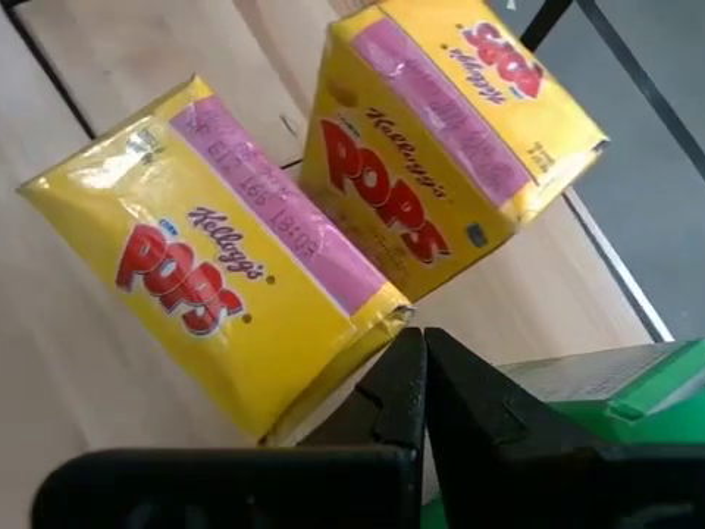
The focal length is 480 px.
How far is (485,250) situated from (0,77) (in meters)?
0.287

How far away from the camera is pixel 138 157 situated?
9.7 centimetres

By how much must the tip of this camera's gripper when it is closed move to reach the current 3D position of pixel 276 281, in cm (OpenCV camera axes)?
(-3.2, -1.6, -1.4)

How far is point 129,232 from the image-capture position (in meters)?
0.093

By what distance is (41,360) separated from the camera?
236mm

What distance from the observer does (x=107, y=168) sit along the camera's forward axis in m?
0.095

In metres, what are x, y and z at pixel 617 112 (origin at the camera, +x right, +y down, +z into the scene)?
(0.819, -0.470, 1.421)

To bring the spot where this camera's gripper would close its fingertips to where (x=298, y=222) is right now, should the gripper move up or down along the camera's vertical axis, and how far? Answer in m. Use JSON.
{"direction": "up", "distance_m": 0.028}

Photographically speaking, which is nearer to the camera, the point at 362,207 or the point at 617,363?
the point at 617,363

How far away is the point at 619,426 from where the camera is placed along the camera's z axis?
0.313 feet

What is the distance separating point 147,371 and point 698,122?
1.815 metres

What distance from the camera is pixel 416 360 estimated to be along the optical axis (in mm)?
85

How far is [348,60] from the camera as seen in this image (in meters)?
0.121

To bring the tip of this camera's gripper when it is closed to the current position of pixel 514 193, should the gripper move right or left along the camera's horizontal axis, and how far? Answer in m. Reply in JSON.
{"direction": "right", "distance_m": 0.022}

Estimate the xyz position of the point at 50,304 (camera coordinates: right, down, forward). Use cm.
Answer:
(-14.9, 2.0, 24.3)

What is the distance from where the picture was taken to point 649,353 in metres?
0.116

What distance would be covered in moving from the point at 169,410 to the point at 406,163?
0.182m

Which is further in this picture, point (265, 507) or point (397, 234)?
point (397, 234)

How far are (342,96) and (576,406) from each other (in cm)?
9.8

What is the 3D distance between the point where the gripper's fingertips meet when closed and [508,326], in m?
0.139

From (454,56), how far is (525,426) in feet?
0.306

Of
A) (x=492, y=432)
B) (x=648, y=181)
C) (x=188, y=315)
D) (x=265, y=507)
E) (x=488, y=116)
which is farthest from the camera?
(x=648, y=181)

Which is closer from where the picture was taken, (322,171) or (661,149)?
(322,171)

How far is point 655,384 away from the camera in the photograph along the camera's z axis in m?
0.099

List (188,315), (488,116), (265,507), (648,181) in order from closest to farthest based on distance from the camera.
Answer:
1. (265,507)
2. (188,315)
3. (488,116)
4. (648,181)

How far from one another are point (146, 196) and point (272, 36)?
0.252 metres

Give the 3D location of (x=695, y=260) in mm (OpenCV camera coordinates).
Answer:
(1000, -11, 1324)
